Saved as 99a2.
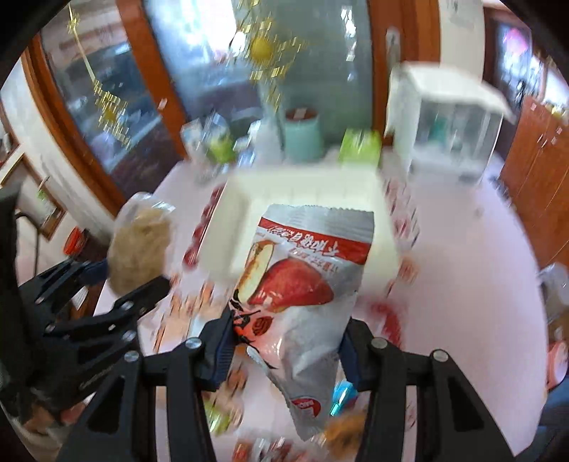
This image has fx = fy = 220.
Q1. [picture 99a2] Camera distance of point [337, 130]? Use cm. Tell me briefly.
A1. Along the camera's viewing axis, point [337, 130] is 60.7 cm out.

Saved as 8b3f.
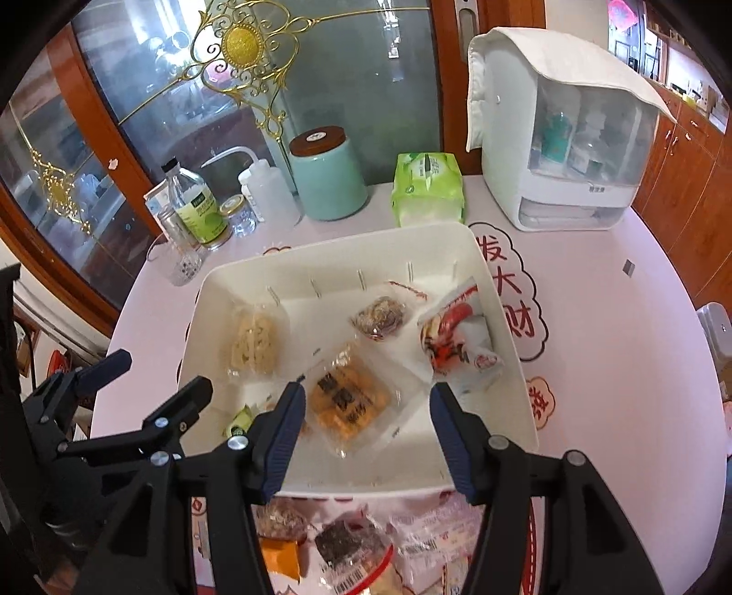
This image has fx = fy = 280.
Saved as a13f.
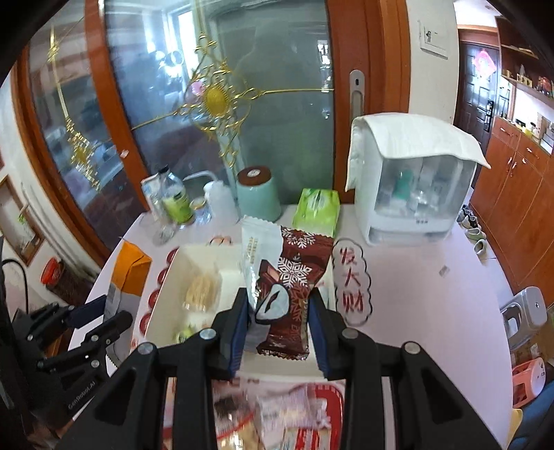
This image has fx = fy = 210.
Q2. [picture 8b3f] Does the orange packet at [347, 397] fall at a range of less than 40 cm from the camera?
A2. yes

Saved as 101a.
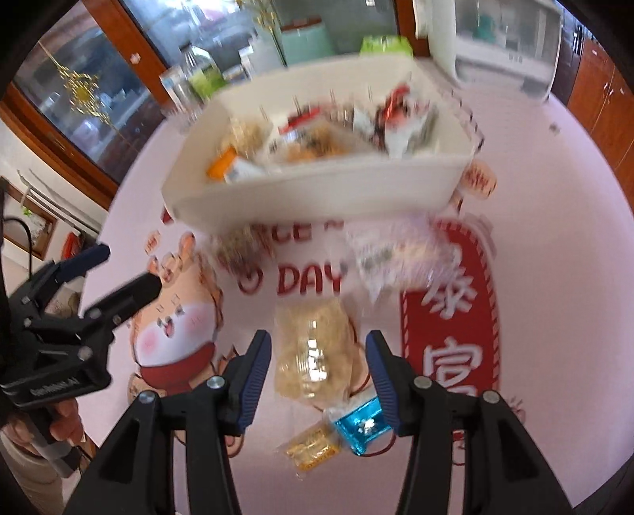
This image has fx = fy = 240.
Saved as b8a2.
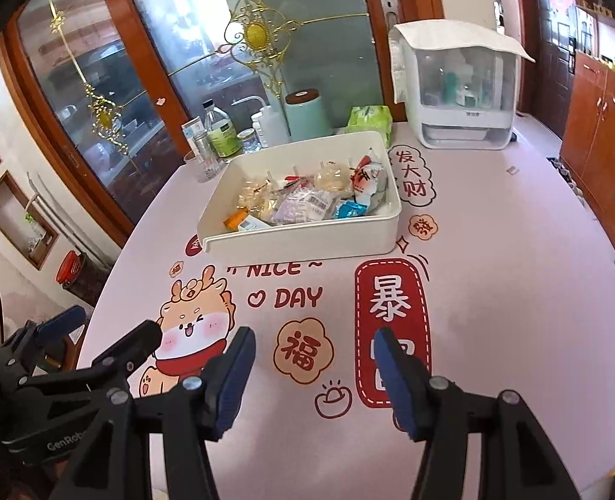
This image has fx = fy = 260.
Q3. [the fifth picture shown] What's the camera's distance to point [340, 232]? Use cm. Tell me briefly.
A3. The camera sees point [340, 232] at a depth of 34.4 cm.

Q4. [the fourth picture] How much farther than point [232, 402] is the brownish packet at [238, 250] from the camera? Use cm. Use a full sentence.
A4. Relative to point [232, 402], the brownish packet at [238, 250] is further back by 15.8 cm.

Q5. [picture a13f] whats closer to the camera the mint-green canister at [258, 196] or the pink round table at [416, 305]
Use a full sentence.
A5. Between the pink round table at [416, 305] and the mint-green canister at [258, 196], the nearer to the camera turns out to be the pink round table.

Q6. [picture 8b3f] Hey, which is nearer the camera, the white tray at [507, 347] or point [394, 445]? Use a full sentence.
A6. Between point [394, 445] and the white tray at [507, 347], the nearer to the camera turns out to be the white tray at [507, 347].

